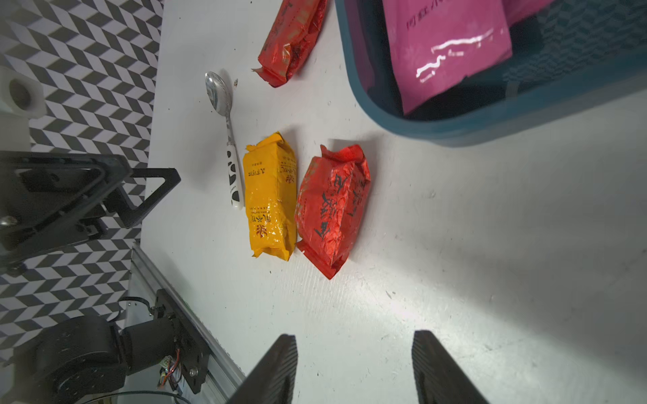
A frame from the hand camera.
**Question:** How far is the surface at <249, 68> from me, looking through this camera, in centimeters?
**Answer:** roughly 28.2 centimeters

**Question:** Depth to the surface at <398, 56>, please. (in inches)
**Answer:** roughly 5.0 inches

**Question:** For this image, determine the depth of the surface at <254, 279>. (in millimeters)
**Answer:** roughly 266 millimeters

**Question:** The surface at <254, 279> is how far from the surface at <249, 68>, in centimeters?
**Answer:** roughly 24.2 centimeters

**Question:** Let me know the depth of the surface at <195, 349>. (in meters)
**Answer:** roughly 0.328 meters

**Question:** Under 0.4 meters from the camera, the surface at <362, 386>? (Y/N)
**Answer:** Y

